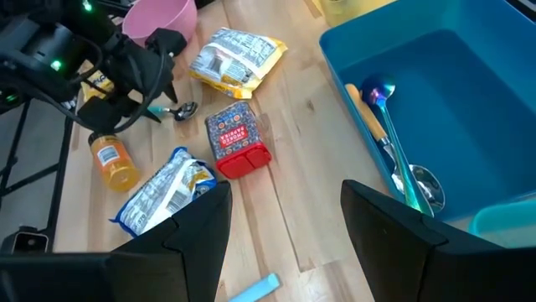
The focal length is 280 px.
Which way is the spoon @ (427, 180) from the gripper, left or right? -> From what I can see, right.
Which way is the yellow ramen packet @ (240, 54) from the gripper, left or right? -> From what I can see, left.
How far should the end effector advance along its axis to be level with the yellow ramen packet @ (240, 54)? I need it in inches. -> 13.6 in ahead.
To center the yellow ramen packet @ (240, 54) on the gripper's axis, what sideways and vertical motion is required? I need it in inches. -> It's 2.0 in left and 1.7 in up.
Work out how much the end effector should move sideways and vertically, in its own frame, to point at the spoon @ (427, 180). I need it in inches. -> Go 6.0 in right and 2.8 in down.
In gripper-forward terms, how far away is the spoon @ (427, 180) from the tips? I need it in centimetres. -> 15.1 cm from the fingertips.
